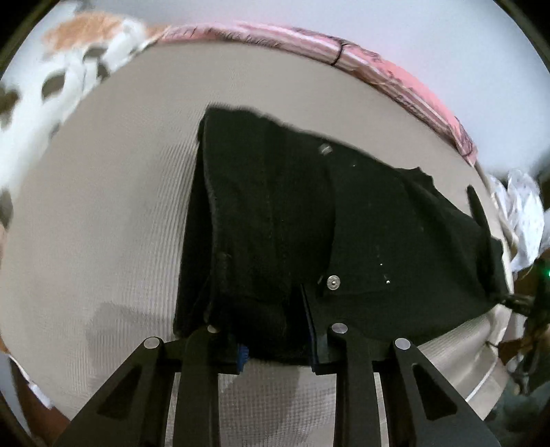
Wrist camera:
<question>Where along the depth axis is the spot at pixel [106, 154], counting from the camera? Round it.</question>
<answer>13 centimetres</answer>
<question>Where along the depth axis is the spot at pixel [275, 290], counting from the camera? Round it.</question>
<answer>10 centimetres</answer>
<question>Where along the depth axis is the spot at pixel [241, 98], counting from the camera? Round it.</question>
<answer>21 centimetres</answer>
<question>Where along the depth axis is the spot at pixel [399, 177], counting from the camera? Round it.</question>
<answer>22 centimetres</answer>
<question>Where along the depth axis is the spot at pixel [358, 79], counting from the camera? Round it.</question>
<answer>38 centimetres</answer>
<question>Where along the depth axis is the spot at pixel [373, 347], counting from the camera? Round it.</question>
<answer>7 centimetres</answer>
